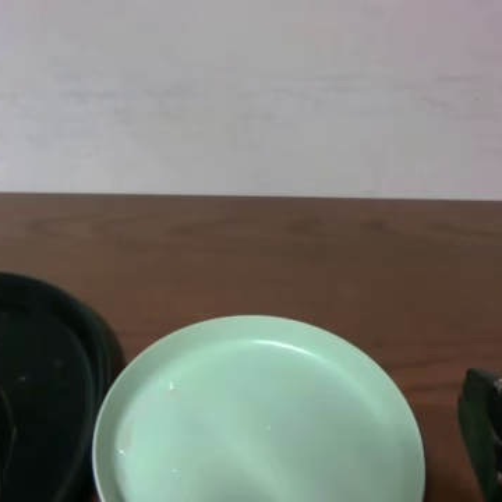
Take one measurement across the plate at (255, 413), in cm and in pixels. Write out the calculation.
True span ≈ 18.6 cm
Opposite edges: (101, 409), (409, 409)
Apparent span = 409 - 101 = 308 px
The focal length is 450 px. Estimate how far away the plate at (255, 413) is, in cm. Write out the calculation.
Depth = focal length * true span / apparent span = 450 * 18.6 / 308 = 27.2 cm
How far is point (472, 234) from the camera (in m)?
0.509
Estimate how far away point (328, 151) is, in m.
0.578
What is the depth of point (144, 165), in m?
0.621
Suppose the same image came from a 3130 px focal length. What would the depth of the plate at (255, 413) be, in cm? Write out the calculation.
Depth = focal length * true span / apparent span = 3130 * 18.6 / 308 = 189.0 cm
